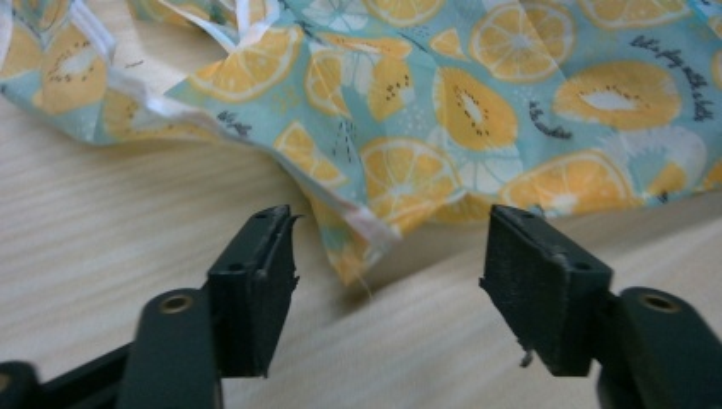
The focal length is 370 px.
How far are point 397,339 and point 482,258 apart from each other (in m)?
0.049

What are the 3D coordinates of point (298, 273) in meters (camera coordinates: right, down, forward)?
(-0.021, 0.024, 0.129)

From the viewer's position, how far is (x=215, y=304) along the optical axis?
0.070 metres

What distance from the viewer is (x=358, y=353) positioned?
0.398ft

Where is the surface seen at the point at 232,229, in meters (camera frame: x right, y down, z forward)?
(-0.050, 0.010, 0.145)

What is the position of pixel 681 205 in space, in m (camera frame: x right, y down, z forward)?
(0.165, 0.001, 0.187)

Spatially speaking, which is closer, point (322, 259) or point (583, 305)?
point (583, 305)

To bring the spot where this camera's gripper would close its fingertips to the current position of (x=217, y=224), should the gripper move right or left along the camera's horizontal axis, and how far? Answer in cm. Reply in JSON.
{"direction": "left", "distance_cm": 6.7}

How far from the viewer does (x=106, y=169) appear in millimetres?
152

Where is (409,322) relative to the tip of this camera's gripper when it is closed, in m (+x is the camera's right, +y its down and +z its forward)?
(0.007, 0.035, 0.018)

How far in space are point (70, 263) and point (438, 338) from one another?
13.1 centimetres

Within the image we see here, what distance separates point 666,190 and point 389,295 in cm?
14.6

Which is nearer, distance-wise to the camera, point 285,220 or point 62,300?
point 285,220

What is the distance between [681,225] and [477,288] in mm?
121

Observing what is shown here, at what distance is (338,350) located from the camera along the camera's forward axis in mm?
121

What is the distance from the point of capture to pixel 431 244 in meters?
0.147

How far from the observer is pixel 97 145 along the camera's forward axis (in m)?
0.156

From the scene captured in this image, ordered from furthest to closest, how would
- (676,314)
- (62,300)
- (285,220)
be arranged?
(62,300) → (285,220) → (676,314)

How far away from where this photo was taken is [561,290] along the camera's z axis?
0.231ft

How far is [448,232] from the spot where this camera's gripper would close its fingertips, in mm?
49

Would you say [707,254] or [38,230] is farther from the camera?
[707,254]

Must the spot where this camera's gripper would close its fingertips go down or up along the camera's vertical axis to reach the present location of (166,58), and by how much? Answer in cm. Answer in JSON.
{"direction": "up", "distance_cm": 8.4}

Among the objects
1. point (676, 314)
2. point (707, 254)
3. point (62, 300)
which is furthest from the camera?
point (707, 254)

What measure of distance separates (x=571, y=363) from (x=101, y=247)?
14.9cm

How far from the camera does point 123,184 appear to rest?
14.9 centimetres

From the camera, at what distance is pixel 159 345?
0.189 ft
